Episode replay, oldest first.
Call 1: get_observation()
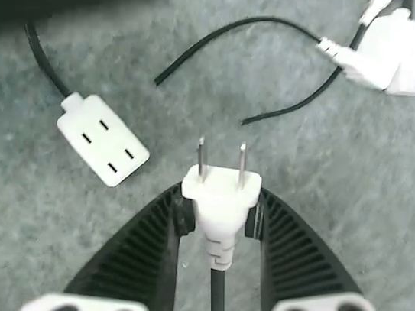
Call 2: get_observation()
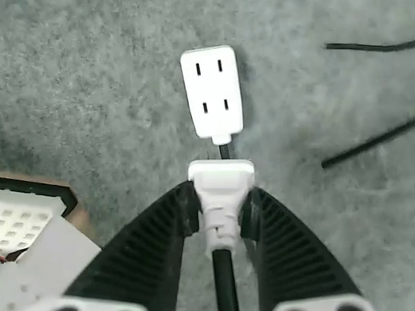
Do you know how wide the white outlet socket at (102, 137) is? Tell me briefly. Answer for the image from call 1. Just about 3.2 centimetres.
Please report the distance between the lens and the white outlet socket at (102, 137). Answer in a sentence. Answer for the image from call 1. The depth is 21.0 centimetres.
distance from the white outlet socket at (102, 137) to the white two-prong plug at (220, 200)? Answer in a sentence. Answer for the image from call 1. It's about 11.7 centimetres.
